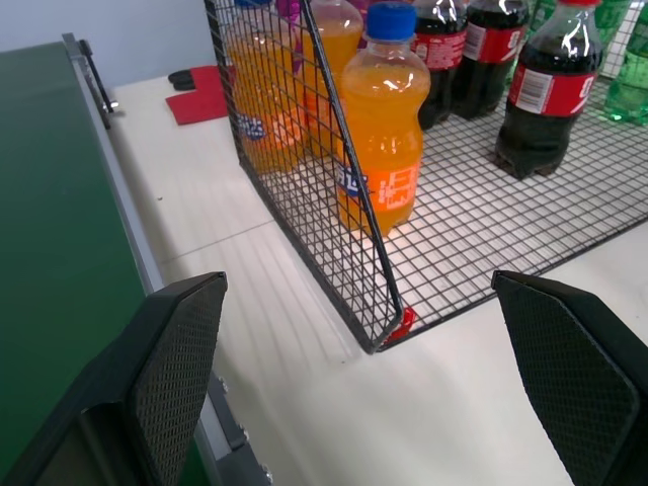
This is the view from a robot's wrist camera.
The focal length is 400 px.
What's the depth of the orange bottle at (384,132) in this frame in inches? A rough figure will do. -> That's 10 inches.
